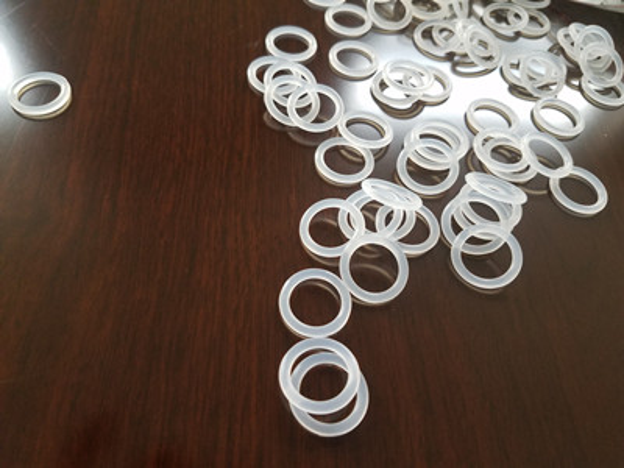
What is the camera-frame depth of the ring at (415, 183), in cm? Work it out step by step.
Edge pixels: (395, 163), (458, 178)
True size parallel to the image plane: about 3.1 cm
Size in the image = sqrt((458 - 395)^2 + (178 - 163)^2) = 65 px
Focal length: about 470 px
Depth = focal length * true size / size in the image = 470 * 3.1 / 65 = 22.4 cm
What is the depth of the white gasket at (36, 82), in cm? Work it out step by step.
Edge pixels: (8, 95), (72, 95)
True size parallel to the image plane: about 3.2 cm
Size in the image = 72 - 8 = 64 px
Depth = focal length * true size / size in the image = 470 * 3.2 / 64 = 23.5 cm
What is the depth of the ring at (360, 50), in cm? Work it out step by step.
Edge pixels: (328, 59), (378, 59)
True size parallel to the image plane: about 2.5 cm
Size in the image = 378 - 328 = 50 px
Depth = focal length * true size / size in the image = 470 * 2.5 / 50 = 23.5 cm
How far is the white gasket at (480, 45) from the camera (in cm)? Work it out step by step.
Edge pixels: (465, 30), (499, 64)
True size parallel to the image plane: about 2.4 cm
Size in the image = sqrt((499 - 465)^2 + (64 - 30)^2) = 48 px
Depth = focal length * true size / size in the image = 470 * 2.4 / 48 = 23.5 cm
